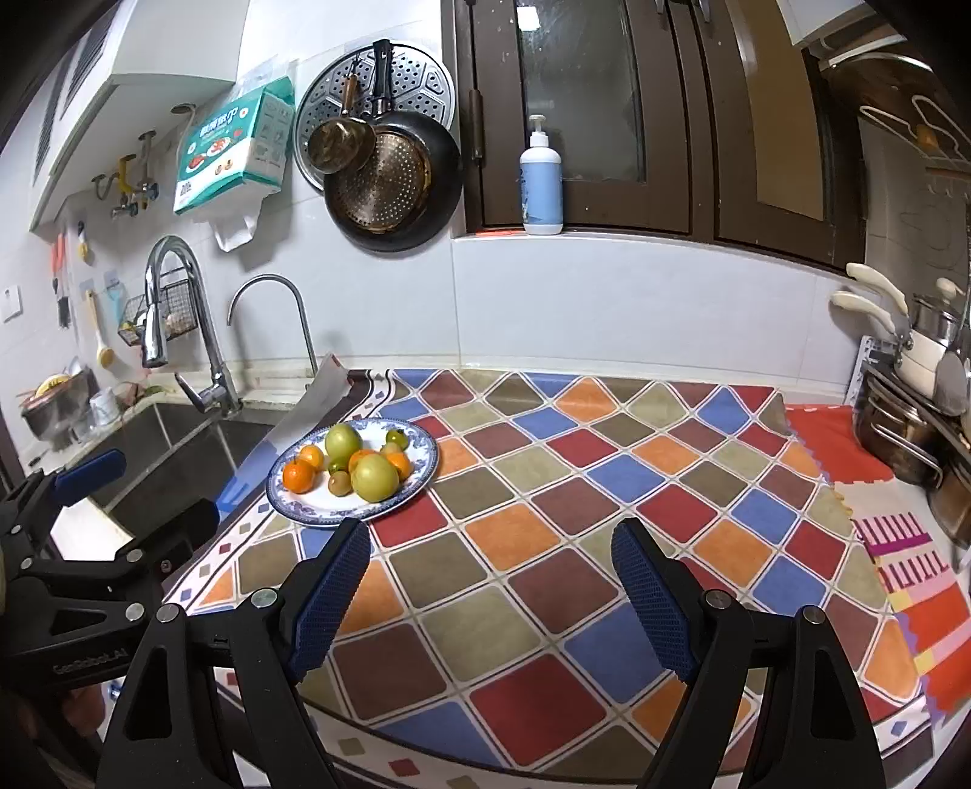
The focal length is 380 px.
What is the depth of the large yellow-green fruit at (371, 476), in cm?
38.8
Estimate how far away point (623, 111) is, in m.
0.42
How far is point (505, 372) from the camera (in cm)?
56.7
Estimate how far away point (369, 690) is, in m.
0.20
